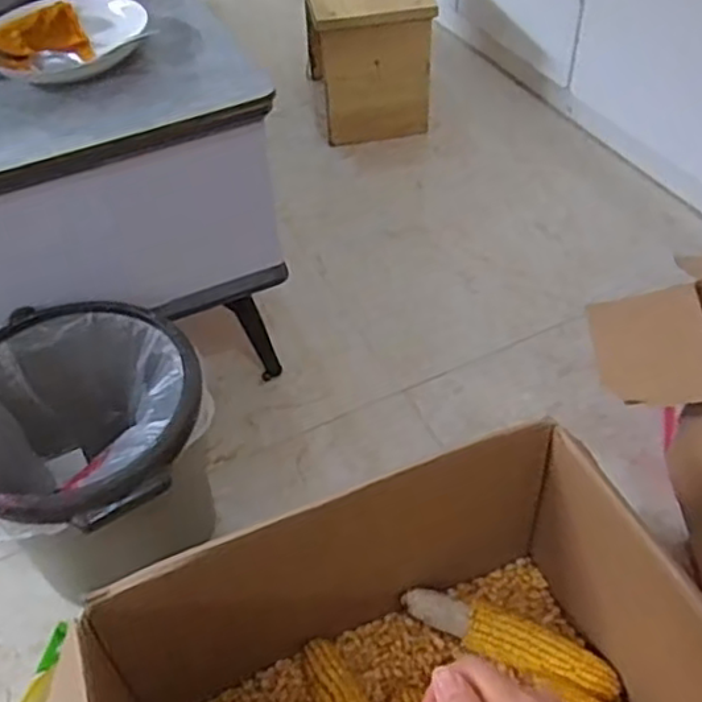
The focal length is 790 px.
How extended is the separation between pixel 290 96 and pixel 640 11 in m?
0.72

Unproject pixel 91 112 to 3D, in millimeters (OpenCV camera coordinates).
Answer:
(-280, -257, 827)

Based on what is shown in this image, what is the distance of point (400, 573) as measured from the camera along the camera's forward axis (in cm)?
96.2

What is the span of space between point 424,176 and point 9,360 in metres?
0.91

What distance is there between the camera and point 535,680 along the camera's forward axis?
2.673ft

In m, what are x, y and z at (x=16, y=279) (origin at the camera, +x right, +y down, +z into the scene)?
(-0.433, -0.093, 0.999)

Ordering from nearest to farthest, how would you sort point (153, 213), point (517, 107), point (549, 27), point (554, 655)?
point (554, 655) → point (153, 213) → point (549, 27) → point (517, 107)

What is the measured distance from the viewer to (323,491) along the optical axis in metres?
1.05

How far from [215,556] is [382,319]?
46.1 cm

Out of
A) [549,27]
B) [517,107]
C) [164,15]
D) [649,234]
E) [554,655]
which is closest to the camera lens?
[554,655]

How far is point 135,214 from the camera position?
1.05 meters

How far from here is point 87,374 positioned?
90.5 cm

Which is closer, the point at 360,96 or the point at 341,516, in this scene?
the point at 341,516

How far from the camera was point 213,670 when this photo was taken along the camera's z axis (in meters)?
0.93

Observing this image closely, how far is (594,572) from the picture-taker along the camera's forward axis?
2.600 ft

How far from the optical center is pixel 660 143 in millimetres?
1370

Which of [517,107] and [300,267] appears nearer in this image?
[300,267]

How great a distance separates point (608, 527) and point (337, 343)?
1.931 feet

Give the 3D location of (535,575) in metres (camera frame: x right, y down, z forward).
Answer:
(0.207, 0.253, 0.919)

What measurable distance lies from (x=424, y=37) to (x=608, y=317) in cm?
71.9

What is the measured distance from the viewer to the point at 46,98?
2.768ft

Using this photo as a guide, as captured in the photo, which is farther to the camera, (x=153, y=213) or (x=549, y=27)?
(x=549, y=27)

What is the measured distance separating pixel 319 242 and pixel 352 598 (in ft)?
2.01
